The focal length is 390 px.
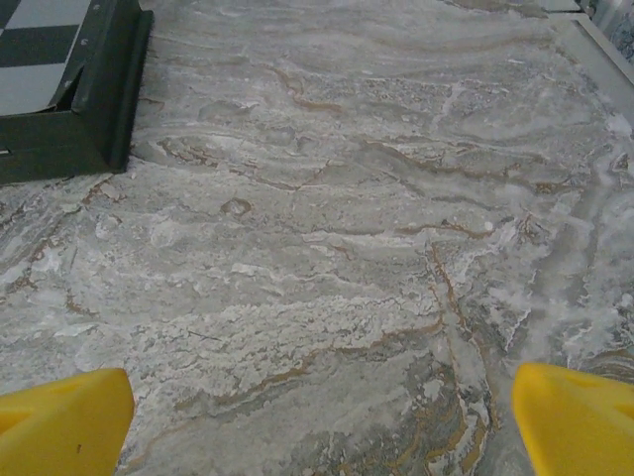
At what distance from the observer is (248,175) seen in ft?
0.677

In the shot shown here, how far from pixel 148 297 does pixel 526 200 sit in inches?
7.41

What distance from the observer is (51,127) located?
17.7 centimetres

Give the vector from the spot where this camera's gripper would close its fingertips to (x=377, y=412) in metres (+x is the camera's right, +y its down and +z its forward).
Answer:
(0.020, 0.027, 0.046)

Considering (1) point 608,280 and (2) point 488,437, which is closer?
(2) point 488,437

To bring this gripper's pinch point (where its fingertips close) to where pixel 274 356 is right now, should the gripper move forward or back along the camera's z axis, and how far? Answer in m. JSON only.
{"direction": "forward", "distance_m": 0.057}

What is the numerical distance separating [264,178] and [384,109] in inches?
3.61

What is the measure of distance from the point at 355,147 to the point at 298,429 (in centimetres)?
14.9

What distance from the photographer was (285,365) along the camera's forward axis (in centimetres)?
14.8

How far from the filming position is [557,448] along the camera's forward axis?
0.259 ft

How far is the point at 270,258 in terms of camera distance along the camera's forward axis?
0.176 m

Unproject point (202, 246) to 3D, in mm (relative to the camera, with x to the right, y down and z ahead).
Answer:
(-54, 4, 180)

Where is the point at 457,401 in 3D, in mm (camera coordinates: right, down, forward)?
(51, 60, 141)

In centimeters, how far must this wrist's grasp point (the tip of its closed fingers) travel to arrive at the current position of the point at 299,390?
5.5

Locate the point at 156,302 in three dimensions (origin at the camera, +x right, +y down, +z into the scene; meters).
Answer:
(-0.069, 0.027, 0.163)

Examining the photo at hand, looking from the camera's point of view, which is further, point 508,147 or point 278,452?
point 508,147

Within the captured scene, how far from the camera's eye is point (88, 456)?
0.078 m

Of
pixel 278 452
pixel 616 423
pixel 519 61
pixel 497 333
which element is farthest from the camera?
pixel 519 61

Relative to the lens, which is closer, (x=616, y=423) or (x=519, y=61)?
(x=616, y=423)

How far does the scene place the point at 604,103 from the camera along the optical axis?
24.7 cm

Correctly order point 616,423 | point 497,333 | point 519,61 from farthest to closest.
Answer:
point 519,61, point 497,333, point 616,423

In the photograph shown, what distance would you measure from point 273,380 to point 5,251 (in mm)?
140

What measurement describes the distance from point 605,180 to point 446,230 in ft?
0.327

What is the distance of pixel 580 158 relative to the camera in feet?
0.712

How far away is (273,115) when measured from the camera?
9.26 inches

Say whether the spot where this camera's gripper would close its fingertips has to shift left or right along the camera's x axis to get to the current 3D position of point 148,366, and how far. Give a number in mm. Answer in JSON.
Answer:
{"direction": "left", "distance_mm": 66}
